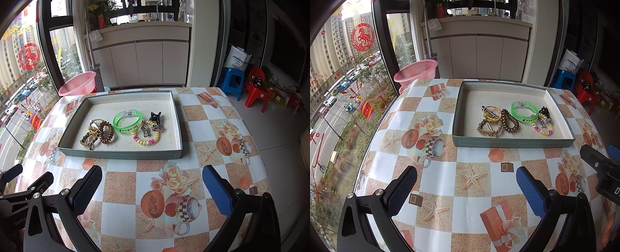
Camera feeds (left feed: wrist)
**What is the distance between the camera and the grey-green shallow tray at pixel (120,155)?
A) 5.2 cm
B) 10.9 cm
C) 47.3 cm
D) 22.6 cm**
D)

**What's the distance to the point at (211,101) from the camera position?
A) 36.3 cm
B) 54.8 cm
C) 15.9 cm
D) 24.0 cm**
A)

**Range to the pink basin at pixel (78,83)?
A) 59.2 cm
B) 98.7 cm**
B)

**Which is at a greater distance from the camera, the blue stool at pixel (232,80) or the point at (97,164)?
A) the point at (97,164)
B) the blue stool at pixel (232,80)**
B)

**which is deeper the point at (235,187) or the point at (69,47)
A) the point at (235,187)
B) the point at (69,47)**
B)

**How far is the point at (196,67) from me, looking through this camera?
A) 451.7 cm
B) 175.2 cm
C) 109.2 cm
D) 281.3 cm**
C)

